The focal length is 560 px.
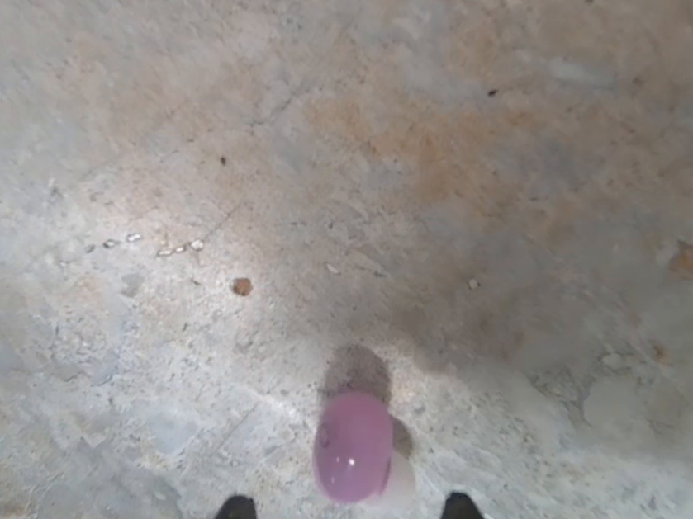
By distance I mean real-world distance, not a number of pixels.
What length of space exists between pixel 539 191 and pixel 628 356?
0.126ft

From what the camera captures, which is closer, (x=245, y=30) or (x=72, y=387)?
(x=245, y=30)

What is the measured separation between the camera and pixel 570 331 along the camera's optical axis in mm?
115

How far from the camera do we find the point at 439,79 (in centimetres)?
9.9

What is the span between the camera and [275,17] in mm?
97

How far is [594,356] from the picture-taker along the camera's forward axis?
0.116 metres

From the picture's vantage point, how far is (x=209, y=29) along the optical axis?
98 mm

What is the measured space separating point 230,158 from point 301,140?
0.014 metres

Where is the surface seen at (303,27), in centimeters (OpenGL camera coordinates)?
(-0.8, 3.9, -9.7)

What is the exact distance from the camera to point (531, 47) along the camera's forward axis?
96mm

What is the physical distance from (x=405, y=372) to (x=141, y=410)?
6.0 cm

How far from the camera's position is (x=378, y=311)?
116 mm

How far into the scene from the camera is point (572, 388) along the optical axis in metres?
0.119

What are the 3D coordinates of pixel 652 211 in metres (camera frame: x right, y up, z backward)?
(0.057, 0.009, -0.105)

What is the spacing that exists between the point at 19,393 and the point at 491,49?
0.401 feet

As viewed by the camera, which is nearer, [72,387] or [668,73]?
[668,73]

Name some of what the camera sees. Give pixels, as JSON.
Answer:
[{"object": "loose lilac earbud", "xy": [350, 460]}]
